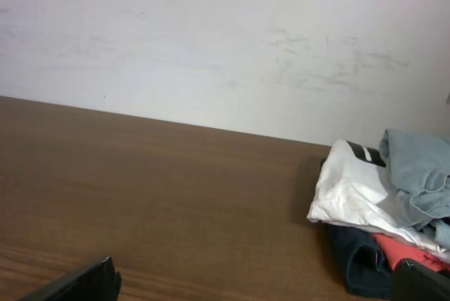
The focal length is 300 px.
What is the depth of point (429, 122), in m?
0.586
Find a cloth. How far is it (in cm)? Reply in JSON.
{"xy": [361, 262], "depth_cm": 30.6}
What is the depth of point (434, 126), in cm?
59.0
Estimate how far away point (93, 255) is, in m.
0.303
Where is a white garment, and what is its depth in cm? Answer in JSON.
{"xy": [352, 202], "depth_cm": 33.3}
